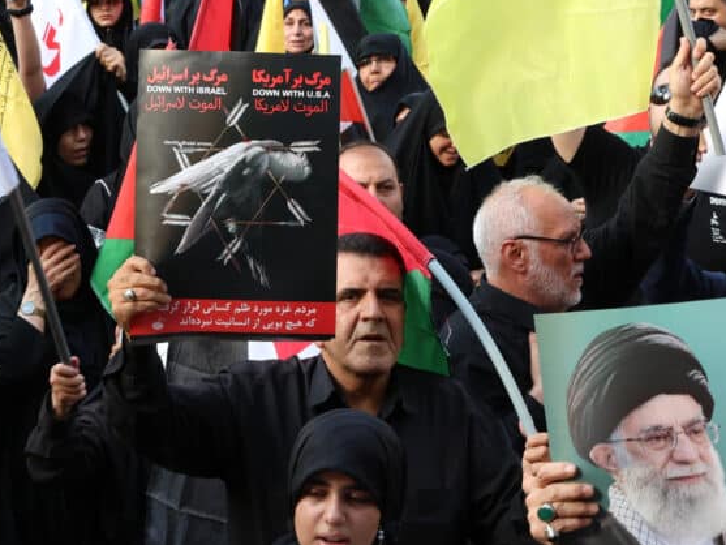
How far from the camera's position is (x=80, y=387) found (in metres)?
4.11

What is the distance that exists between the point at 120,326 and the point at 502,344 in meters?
0.94

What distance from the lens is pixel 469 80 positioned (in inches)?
197

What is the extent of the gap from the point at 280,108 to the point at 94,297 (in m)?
1.86

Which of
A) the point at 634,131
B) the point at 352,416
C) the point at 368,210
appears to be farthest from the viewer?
the point at 634,131

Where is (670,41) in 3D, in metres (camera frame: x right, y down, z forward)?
(1.06, -0.80, 7.03)

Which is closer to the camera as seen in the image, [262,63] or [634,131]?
[262,63]

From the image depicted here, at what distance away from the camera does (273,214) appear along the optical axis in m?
3.98

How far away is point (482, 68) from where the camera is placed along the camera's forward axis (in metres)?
5.02

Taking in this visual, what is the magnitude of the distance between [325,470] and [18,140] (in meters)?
3.14

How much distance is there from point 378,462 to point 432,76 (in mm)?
1708

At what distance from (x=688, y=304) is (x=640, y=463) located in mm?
276

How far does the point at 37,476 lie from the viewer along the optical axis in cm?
422

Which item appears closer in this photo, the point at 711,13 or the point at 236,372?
the point at 236,372

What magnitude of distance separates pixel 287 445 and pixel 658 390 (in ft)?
3.60

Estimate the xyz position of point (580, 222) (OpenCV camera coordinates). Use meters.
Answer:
(0.49, -0.11, 4.62)

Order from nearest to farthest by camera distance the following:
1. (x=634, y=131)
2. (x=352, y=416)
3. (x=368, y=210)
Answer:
(x=352, y=416) < (x=368, y=210) < (x=634, y=131)

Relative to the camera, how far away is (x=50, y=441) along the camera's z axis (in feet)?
13.8

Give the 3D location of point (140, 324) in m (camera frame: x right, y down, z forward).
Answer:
(-0.43, 0.10, 3.95)

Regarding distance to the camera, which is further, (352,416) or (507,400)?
(507,400)

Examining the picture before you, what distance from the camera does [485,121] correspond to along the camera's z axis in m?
5.00

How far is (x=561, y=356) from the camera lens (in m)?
3.18

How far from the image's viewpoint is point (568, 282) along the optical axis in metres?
4.55
